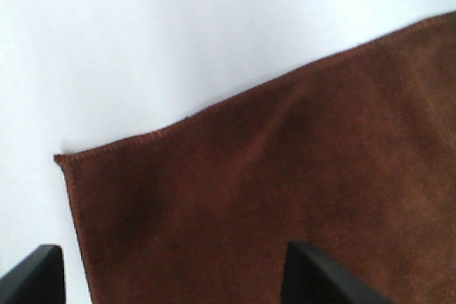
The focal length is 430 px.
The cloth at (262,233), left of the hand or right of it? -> right
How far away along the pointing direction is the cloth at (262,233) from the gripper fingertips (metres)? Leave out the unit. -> 0.093
